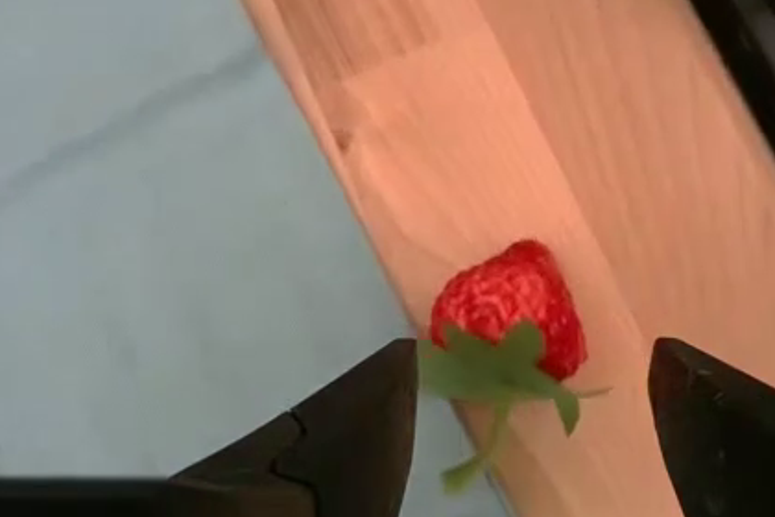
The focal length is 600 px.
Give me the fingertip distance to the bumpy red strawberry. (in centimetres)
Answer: 1.0 centimeters
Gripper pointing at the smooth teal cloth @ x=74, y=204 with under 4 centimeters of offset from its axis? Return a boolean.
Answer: false
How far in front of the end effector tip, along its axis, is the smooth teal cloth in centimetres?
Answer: 3.6 centimeters
